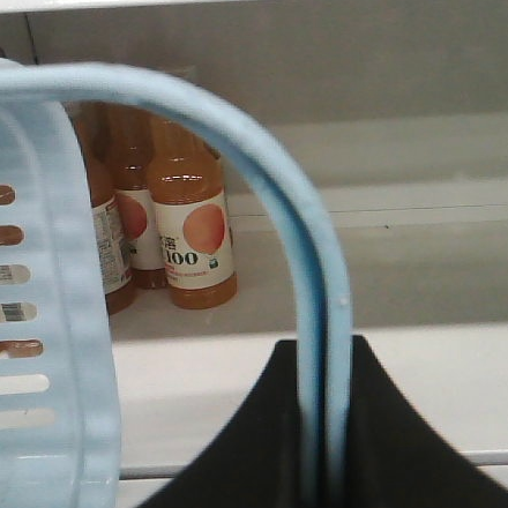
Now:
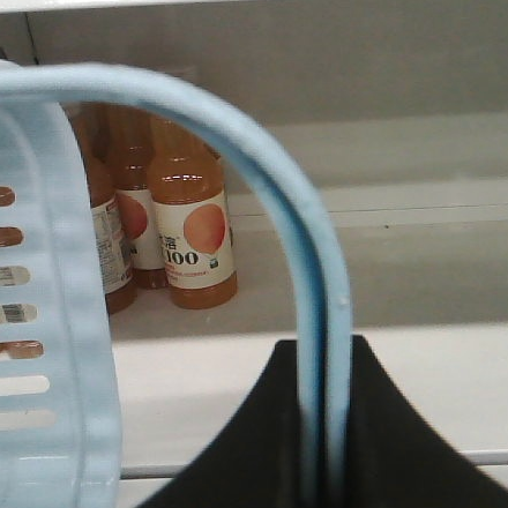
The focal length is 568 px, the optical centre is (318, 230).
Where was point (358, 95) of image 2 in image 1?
[358, 95]
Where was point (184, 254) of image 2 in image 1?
[183, 254]
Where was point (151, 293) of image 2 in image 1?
[151, 294]
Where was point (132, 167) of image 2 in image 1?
[132, 168]
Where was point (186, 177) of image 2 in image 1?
[186, 177]
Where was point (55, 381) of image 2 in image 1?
[55, 380]
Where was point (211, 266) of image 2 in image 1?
[211, 266]
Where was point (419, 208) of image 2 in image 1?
[419, 208]
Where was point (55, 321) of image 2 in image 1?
[54, 321]
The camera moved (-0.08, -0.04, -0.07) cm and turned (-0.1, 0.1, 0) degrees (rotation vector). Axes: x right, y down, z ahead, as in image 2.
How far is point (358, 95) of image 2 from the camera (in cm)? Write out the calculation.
Same point in image 1: (358, 95)
Lens distortion: small
With the camera's turn undone = (358, 95) rotated by (0.1, -0.1, 0) degrees = (357, 94)
Parallax in x = 357 - 358 = -1 px, too small to triangulate
Depth by eye: about 60.5 cm
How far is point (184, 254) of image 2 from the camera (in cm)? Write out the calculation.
Same point in image 1: (183, 254)
Lens distortion: small
With the camera's turn undone = (183, 254) rotated by (0.1, -0.1, 0) degrees = (182, 253)
Parallax in x = 182 - 184 = -2 px, too small to triangulate
Depth by eye: about 48.7 cm
